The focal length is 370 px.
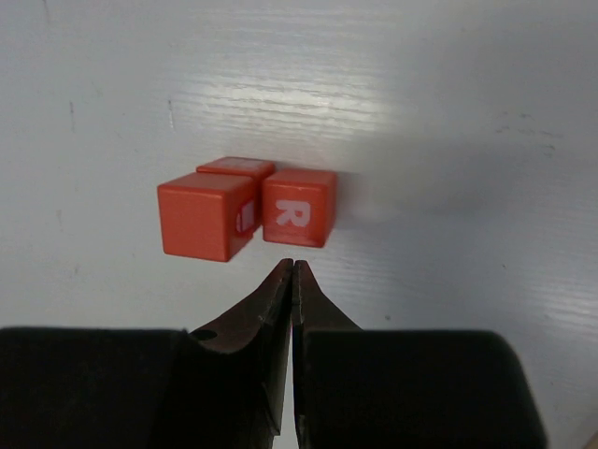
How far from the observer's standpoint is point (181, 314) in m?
0.23

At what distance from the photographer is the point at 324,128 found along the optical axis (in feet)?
0.58

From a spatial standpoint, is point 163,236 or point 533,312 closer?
point 163,236

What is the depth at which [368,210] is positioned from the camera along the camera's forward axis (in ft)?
0.61

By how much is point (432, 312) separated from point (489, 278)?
34 millimetres

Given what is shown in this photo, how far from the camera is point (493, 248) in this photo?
17.6 cm

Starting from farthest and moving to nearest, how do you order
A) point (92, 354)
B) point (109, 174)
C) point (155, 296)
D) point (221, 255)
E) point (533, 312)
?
point (155, 296)
point (109, 174)
point (533, 312)
point (221, 255)
point (92, 354)

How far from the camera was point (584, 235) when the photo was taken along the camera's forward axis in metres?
0.17

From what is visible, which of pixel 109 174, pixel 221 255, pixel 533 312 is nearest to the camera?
pixel 221 255

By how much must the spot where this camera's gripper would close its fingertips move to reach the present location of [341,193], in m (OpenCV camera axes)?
(0.023, -0.034, 0.036)

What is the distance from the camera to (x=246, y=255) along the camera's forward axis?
0.21 metres

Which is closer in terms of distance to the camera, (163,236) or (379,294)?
(163,236)

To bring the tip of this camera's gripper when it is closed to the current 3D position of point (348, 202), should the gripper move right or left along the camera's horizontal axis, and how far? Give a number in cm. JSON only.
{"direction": "right", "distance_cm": 2.7}

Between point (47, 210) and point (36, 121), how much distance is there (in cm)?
5.6

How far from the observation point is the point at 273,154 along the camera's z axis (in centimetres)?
18.7

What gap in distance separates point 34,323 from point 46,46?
0.20 meters

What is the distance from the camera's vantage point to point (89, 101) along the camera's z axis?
202mm

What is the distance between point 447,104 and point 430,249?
6.9cm

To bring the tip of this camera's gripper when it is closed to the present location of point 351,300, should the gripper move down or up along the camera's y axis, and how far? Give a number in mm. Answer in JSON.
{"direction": "down", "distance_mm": 24}

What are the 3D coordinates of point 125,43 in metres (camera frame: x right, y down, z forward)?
(-0.093, -0.092, 0.187)

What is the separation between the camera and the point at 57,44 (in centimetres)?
19.6

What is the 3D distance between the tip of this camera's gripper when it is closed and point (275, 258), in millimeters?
58

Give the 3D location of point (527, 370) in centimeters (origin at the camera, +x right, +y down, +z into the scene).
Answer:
(11.7, 7.9, 19.2)

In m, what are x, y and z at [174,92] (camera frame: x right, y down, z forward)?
(-0.069, -0.067, 0.189)

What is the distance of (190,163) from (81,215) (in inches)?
3.44

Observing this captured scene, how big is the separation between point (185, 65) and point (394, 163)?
0.12m

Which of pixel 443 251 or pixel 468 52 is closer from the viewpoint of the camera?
pixel 468 52
